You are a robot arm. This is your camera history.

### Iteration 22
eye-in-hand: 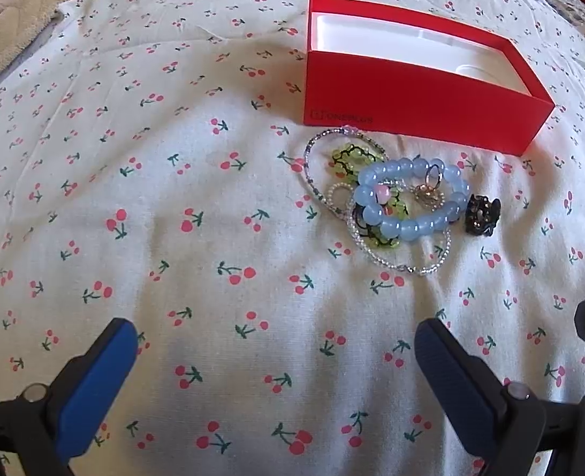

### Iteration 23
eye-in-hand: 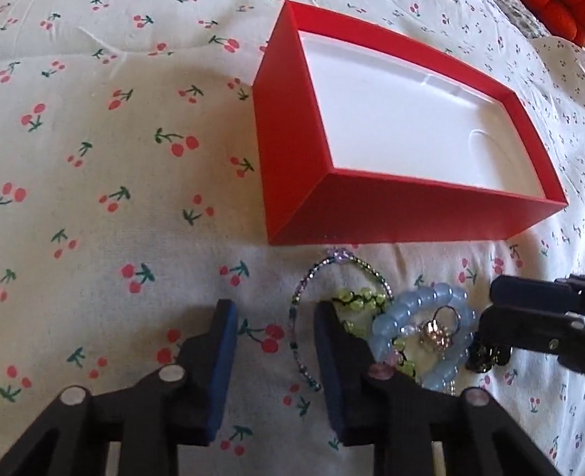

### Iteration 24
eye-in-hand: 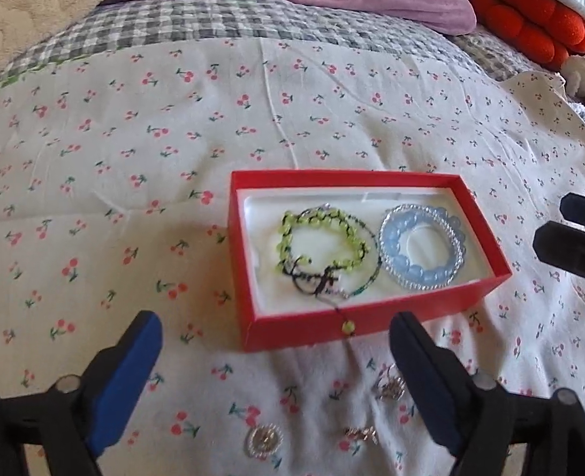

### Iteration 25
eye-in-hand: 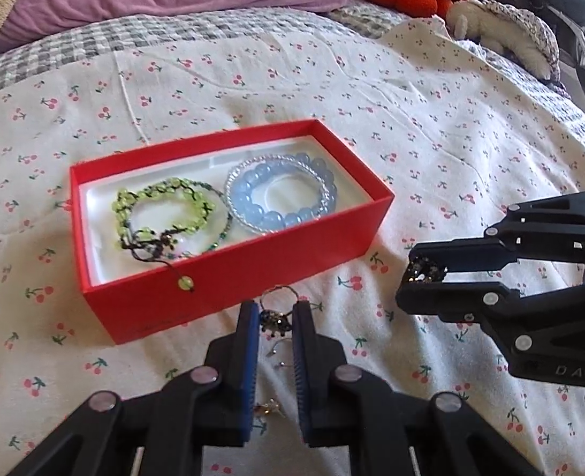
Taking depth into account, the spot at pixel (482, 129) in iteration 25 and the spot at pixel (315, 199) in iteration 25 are thirty-one centimetres apart.
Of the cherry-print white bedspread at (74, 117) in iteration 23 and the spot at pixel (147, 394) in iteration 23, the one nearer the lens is the spot at pixel (147, 394) in iteration 23.
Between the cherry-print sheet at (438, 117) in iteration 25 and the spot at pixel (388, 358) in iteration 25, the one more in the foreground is the spot at pixel (388, 358) in iteration 25.
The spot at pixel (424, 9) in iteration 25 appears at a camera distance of seventy-one centimetres.
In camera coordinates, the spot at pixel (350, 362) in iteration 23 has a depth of nine centimetres.
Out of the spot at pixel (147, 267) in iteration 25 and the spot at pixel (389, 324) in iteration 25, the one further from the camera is the spot at pixel (389, 324) in iteration 25.
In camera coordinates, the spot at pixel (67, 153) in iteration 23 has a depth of eleven centimetres.
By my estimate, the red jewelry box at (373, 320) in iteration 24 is eighteen centimetres from the camera.
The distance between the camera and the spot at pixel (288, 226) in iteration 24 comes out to nineteen centimetres.
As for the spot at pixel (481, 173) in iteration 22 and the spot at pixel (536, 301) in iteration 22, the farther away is the spot at pixel (481, 173) in iteration 22.
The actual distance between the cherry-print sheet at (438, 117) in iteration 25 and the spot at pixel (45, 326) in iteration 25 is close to forty-six centimetres.
